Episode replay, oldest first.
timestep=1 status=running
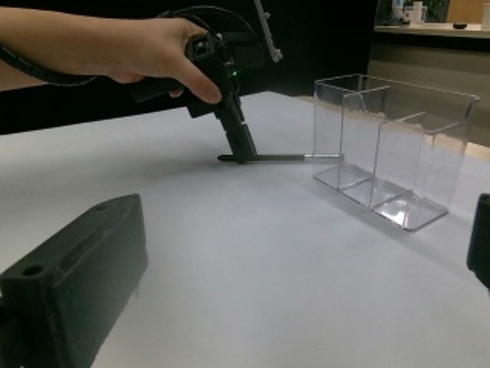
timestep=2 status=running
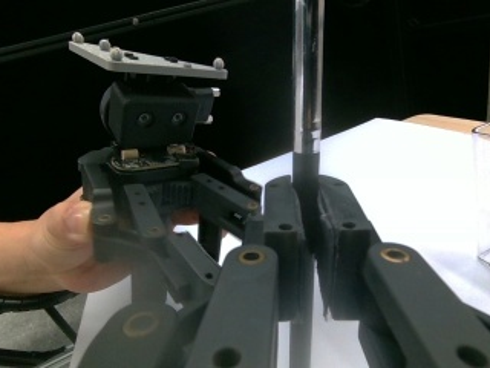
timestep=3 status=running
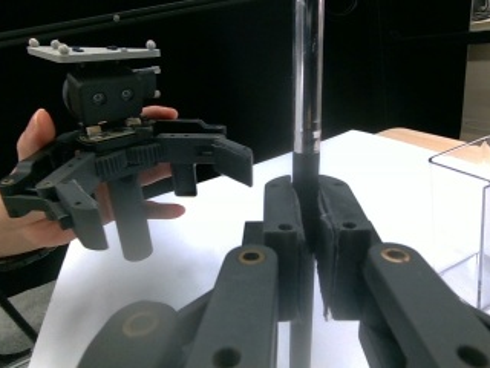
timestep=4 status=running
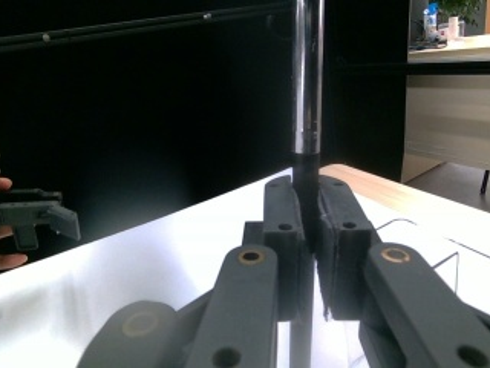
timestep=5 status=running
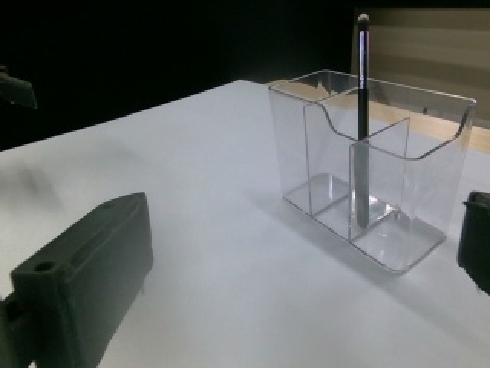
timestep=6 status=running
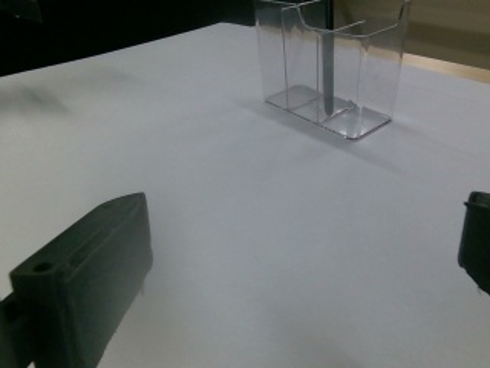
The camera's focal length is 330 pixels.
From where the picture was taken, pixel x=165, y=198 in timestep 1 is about 33.1 centimetres away.
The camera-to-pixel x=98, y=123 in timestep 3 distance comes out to 23.7 centimetres.
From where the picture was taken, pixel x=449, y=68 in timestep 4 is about 95.4 centimetres away.
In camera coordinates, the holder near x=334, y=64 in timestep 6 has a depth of 25.1 centimetres.
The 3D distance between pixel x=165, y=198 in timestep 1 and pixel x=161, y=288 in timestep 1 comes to 12.2 centimetres.
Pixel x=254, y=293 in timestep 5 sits 21.3 centimetres from the camera.
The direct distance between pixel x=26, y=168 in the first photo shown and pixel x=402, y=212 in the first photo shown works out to 42.0 centimetres.
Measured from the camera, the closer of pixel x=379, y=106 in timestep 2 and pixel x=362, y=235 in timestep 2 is pixel x=362, y=235 in timestep 2.
